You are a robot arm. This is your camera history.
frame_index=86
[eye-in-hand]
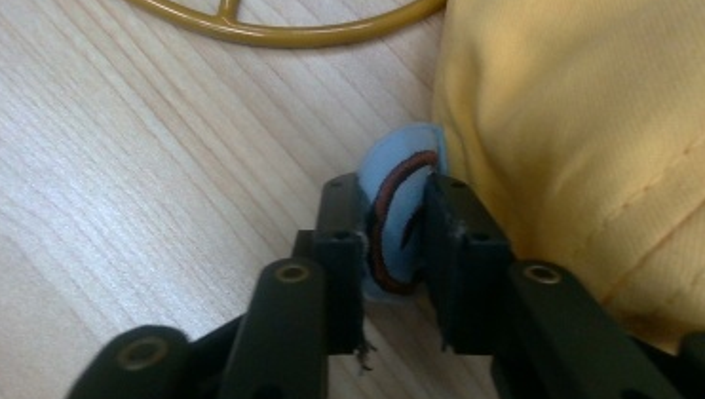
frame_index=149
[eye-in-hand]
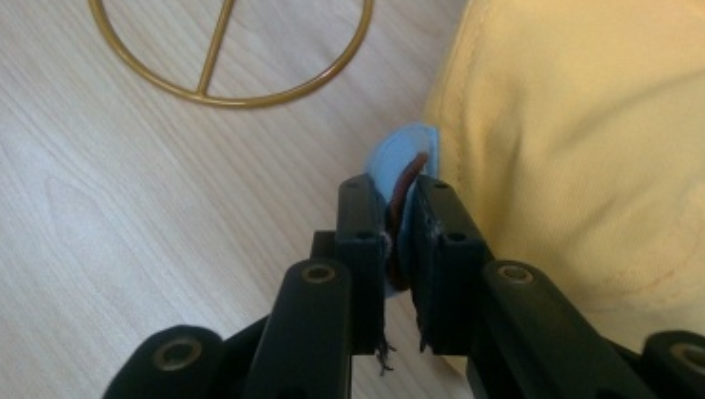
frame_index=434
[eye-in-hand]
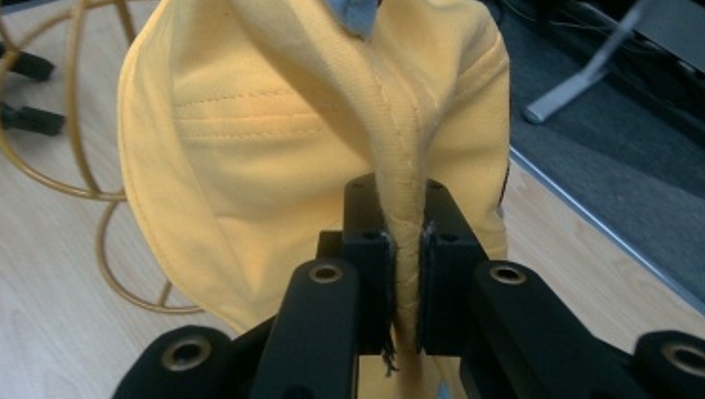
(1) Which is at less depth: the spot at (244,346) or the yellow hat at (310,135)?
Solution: The spot at (244,346)
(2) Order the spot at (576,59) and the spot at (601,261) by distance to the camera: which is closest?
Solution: The spot at (601,261)
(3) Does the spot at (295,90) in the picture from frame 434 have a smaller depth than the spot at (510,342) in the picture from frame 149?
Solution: No
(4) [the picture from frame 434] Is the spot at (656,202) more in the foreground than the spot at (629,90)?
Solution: Yes
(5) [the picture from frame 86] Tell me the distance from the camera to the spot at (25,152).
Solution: 0.102m
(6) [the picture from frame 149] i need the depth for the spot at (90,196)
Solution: 0.207m
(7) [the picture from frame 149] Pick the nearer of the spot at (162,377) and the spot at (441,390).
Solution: The spot at (162,377)
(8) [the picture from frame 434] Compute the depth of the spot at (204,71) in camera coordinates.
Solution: 0.121m
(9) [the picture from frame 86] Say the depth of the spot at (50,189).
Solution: 0.102m
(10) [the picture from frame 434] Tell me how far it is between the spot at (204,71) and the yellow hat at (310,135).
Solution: 0.038m
